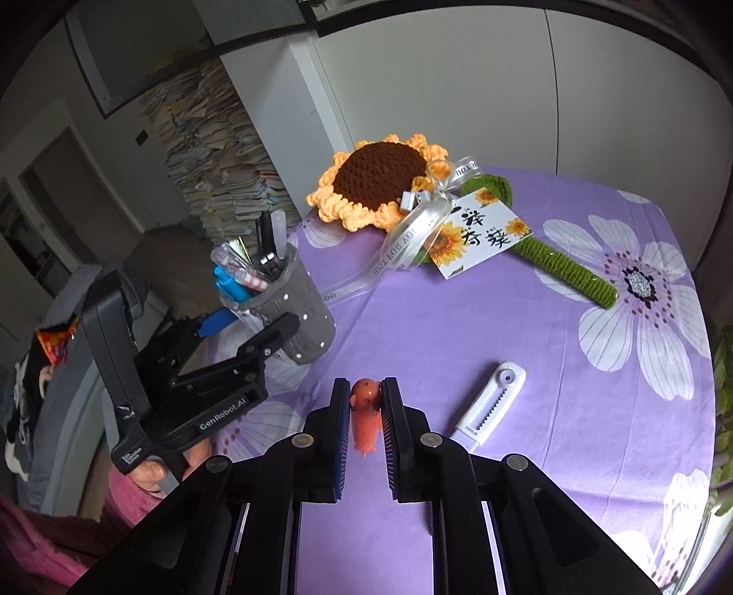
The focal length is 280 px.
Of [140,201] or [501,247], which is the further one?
[140,201]

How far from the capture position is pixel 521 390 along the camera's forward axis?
19.0 cm

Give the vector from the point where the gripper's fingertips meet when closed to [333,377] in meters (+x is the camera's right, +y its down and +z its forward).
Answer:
(-0.028, 0.021, 0.117)

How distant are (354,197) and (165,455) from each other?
337 millimetres

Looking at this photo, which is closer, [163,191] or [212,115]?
[212,115]

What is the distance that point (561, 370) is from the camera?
0.610 feet

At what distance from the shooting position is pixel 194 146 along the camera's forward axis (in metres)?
0.910

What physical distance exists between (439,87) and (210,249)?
66.87 inches

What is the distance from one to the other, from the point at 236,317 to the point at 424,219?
20.3cm

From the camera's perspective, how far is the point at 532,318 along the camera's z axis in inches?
8.77

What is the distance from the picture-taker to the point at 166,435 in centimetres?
11.8

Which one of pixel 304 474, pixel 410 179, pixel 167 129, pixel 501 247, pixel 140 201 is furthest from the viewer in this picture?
pixel 140 201

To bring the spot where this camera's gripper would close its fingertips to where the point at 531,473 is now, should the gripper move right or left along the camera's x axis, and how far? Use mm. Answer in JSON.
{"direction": "right", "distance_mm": 43}

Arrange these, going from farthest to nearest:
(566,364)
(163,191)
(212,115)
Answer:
1. (163,191)
2. (212,115)
3. (566,364)

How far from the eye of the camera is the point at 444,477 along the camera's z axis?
0.197 feet

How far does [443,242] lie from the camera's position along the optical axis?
27.4 cm

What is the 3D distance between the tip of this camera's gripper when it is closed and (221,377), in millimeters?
98

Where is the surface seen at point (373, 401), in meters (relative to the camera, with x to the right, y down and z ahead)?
(0.004, 0.036, 0.112)

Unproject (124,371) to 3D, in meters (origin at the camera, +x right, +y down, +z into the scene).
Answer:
(-0.128, 0.031, 0.108)

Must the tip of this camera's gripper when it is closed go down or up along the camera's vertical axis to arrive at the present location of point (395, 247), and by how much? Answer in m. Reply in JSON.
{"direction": "up", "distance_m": 0.101}

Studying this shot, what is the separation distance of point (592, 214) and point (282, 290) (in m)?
0.388

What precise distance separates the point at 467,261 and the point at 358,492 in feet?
0.735

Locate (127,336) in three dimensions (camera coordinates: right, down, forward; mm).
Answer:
(-123, 12, 108)

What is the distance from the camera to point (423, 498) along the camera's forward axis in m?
0.066

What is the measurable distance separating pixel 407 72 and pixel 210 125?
0.789m

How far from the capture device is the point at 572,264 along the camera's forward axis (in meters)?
0.214

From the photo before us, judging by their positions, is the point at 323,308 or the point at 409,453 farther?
the point at 323,308
